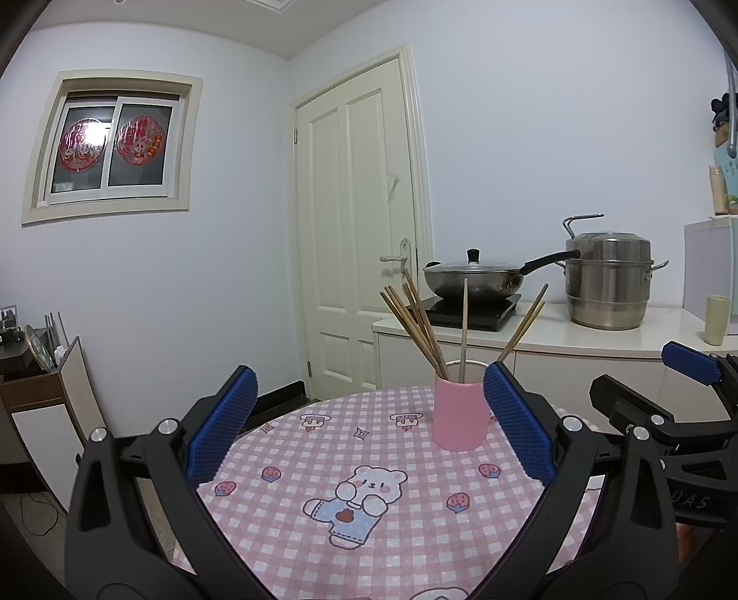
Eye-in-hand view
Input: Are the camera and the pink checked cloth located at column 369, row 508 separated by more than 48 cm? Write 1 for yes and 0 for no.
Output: 0
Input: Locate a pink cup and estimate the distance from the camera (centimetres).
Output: column 460, row 416, 32 cm
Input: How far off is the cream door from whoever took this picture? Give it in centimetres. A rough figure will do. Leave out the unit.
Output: 141
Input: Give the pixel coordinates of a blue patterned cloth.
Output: blue patterned cloth not found
